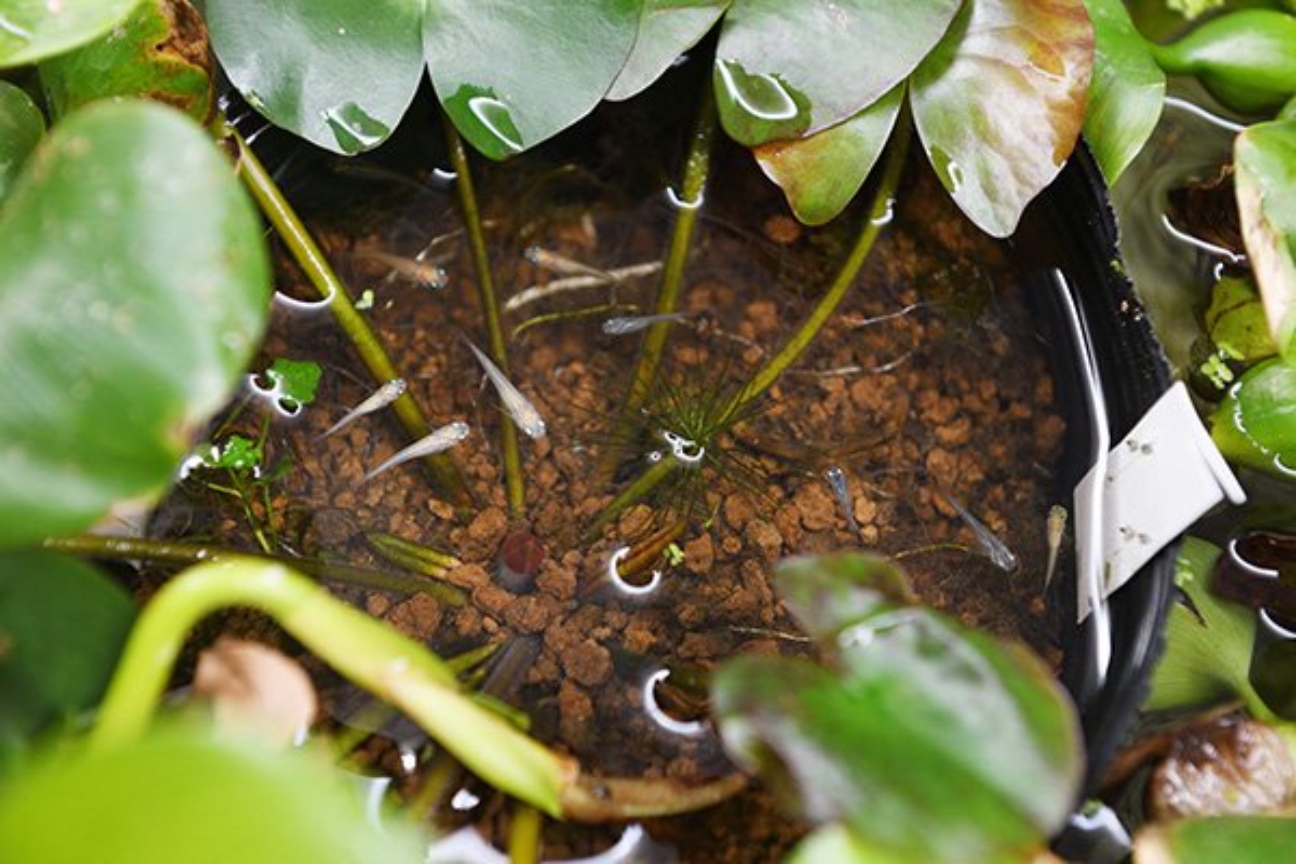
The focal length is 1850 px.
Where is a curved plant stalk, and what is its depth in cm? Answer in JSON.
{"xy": [383, 681], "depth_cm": 39.5}
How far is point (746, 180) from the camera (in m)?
0.582
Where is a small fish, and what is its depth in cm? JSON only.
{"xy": [426, 446], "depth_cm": 52.0}
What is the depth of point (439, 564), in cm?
50.3
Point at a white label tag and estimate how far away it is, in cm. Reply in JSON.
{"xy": [1150, 491], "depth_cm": 46.7}
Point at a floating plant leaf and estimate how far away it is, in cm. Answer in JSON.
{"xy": [1202, 640], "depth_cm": 50.2}
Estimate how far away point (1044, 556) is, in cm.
51.8
